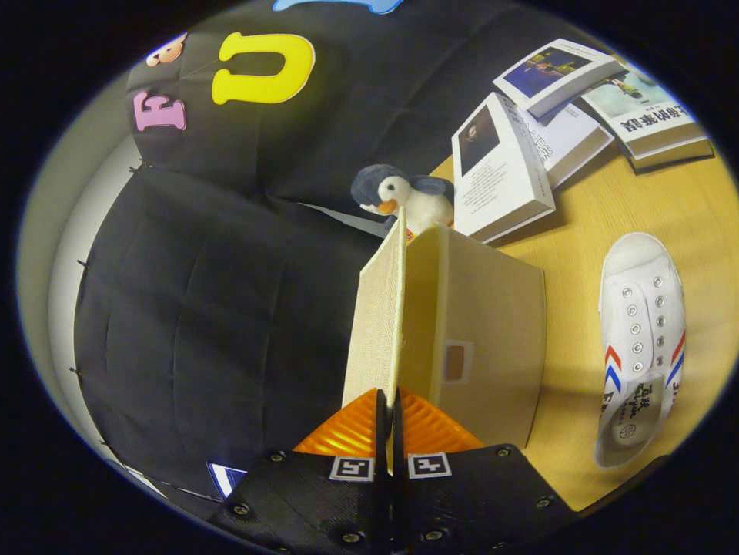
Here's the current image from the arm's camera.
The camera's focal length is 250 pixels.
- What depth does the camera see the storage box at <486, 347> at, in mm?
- 185 millimetres
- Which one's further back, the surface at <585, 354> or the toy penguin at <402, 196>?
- the toy penguin at <402, 196>
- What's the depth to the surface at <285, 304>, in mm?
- 1011 millimetres
